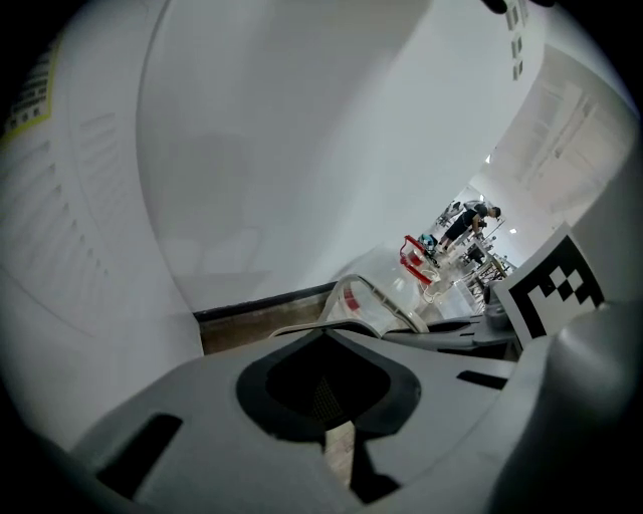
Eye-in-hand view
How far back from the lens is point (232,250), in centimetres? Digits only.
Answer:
31.4
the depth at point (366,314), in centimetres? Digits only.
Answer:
58.3
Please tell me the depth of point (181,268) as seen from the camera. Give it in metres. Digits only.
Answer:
0.270
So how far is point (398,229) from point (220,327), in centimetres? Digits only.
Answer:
89.0
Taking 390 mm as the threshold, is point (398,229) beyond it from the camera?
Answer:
yes
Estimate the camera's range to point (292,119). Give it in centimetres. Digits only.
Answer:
16.8
